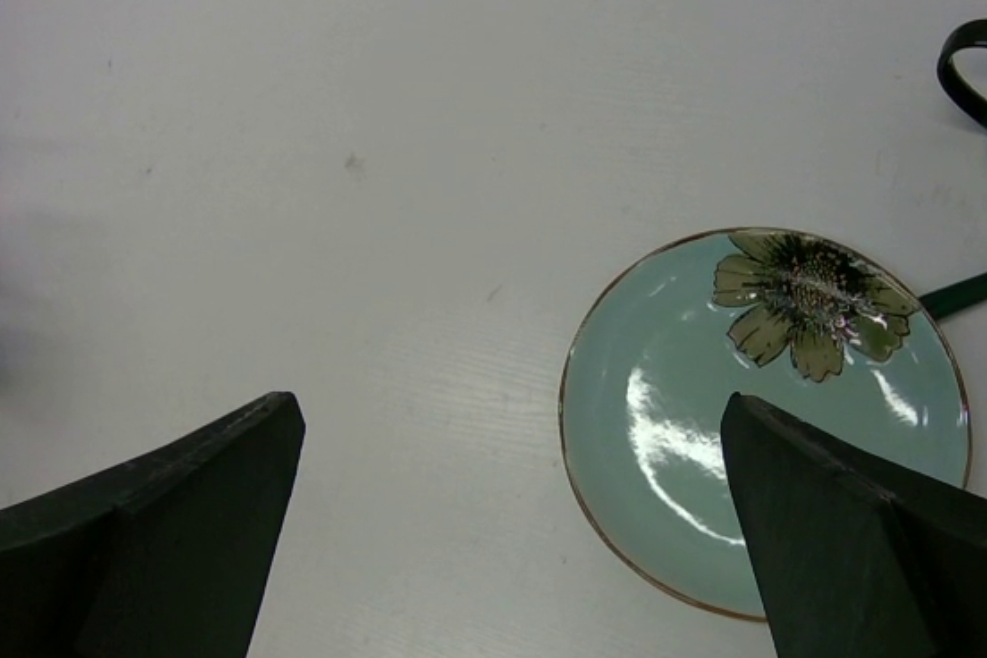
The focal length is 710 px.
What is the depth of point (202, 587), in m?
0.105
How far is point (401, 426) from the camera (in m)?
0.435
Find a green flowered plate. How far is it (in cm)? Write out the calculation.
Location: (776, 315)
Endpoints: (587, 514), (915, 297)
Size in pixels = √((915 - 587)² + (514 - 297)²) = 393 px
Real size ≈ 19.8 cm
Depth = focal length × real size / size in pixels = 710 × 19.8 / 393 = 35.8 cm
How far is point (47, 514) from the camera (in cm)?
8.3
